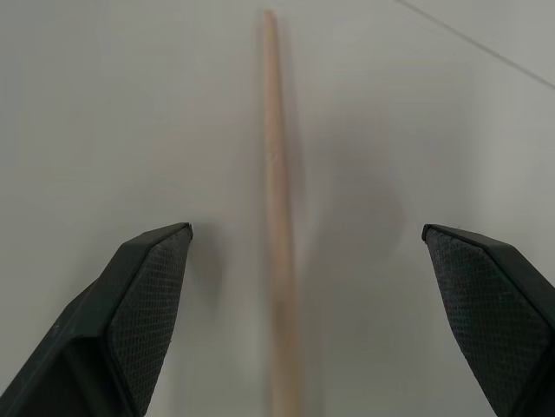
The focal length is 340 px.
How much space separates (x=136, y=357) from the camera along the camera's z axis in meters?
0.065

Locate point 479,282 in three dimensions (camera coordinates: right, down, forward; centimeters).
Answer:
(4.4, 1.6, 7.4)

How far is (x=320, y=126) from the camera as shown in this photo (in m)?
0.116

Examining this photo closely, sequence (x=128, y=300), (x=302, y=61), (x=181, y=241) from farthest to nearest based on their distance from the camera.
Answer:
(x=302, y=61), (x=181, y=241), (x=128, y=300)

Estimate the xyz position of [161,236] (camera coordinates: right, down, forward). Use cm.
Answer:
(-2.8, 0.6, 8.2)

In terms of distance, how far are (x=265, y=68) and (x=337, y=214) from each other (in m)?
0.056

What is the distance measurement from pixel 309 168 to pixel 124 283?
67 mm

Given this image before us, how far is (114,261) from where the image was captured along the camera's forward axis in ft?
0.227

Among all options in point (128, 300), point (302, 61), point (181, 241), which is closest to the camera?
point (128, 300)

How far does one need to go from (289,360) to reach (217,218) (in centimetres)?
4.5

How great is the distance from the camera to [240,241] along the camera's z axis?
10.2 centimetres

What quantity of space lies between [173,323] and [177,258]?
0.052 feet

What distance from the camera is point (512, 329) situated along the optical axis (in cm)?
6.3

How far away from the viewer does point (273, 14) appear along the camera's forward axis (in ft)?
0.410

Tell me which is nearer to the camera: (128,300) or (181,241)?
(128,300)

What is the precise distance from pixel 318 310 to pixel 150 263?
0.162ft

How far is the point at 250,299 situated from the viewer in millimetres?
98

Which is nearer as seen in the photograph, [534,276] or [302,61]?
[534,276]

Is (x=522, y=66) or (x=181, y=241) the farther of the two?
(x=522, y=66)

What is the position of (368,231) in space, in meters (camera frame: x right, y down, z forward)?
(0.028, 0.007, 0.107)

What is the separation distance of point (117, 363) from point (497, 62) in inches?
6.49

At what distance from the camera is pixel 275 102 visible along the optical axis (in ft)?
0.374

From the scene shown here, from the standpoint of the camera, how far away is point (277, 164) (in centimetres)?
10.8
